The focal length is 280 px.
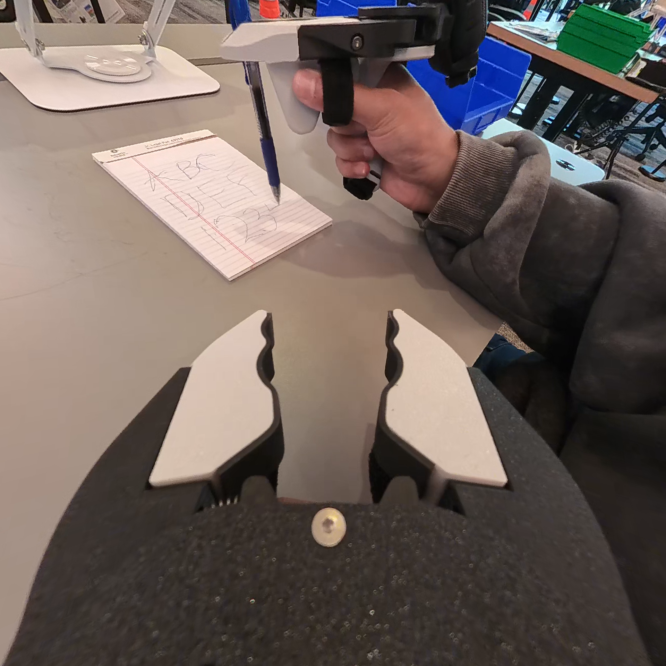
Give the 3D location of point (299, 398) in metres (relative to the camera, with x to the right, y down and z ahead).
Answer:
(-0.022, 0.043, 0.185)

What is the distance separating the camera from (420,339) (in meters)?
0.104

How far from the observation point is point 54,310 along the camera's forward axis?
0.609 feet

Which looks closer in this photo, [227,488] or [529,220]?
[227,488]

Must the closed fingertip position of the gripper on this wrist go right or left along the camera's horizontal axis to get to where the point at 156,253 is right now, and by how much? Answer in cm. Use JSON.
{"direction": "left", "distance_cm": 14.2}

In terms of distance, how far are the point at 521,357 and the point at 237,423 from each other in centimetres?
40.0

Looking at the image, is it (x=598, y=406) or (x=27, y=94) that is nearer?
(x=598, y=406)

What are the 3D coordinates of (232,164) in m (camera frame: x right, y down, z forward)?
(-0.111, -0.186, 0.308)

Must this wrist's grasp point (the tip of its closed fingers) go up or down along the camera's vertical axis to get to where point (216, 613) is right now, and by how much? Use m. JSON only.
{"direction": "down", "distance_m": 0.050}

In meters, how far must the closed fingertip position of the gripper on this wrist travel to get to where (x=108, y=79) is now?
0.459

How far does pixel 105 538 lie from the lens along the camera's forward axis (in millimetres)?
51

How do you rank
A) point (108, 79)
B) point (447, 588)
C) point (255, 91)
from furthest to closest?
point (108, 79) > point (255, 91) > point (447, 588)

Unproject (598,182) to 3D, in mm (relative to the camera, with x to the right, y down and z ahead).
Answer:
(222, -126, 234)

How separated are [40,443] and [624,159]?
442.0cm

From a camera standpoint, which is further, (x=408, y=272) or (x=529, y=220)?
(x=408, y=272)

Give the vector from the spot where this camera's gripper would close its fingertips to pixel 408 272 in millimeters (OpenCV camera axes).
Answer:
(74, -49, 127)

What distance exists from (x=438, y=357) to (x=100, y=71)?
531 millimetres

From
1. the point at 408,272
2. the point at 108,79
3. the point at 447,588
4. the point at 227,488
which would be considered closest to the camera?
the point at 447,588

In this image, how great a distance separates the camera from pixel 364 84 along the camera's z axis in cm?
20.9

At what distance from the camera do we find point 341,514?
0.051m

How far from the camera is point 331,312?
228mm

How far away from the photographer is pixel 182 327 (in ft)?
0.643

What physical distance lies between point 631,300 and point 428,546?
0.838ft

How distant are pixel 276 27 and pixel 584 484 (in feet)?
1.202

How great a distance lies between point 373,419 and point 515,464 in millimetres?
127

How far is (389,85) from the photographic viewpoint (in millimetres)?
212

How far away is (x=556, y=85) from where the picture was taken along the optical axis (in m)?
1.259
